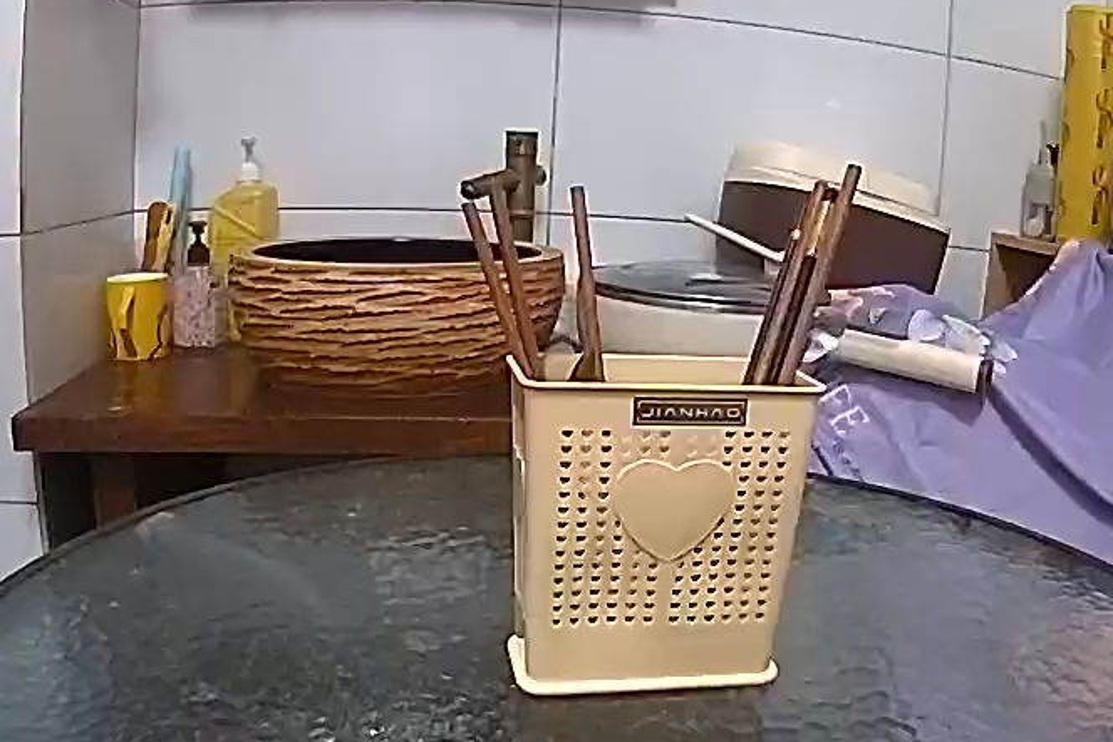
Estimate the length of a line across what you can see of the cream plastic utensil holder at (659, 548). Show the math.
Physical size ≈ 13.4 cm
Edges: (515, 524), (795, 524)
Size in pixels = 795 - 515 = 280 px
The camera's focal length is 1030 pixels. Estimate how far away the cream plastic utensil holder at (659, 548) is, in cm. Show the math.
Depth = focal length * physical size / size in pixels = 1030 * 13.4 / 280 = 49.3 cm
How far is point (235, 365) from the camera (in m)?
1.19
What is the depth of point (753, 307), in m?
1.01
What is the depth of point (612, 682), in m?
0.50
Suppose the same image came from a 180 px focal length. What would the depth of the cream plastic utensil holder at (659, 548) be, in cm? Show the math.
Depth = focal length * physical size / size in pixels = 180 * 13.4 / 280 = 8.6 cm
